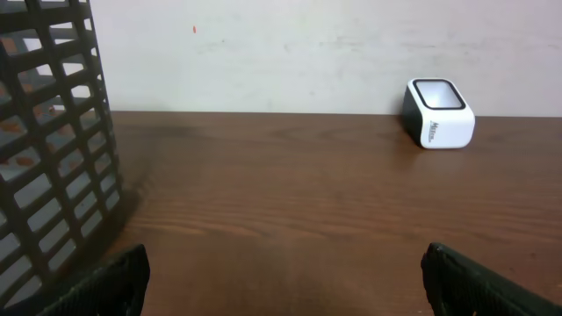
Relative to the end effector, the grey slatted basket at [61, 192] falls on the left.
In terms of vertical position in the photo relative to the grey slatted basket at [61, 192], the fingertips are further down.
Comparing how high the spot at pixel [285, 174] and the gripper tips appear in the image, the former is higher.
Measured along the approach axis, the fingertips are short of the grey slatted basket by 11.8 cm.
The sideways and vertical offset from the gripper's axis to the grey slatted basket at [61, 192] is 17.5 cm to the left and 5.0 cm down.
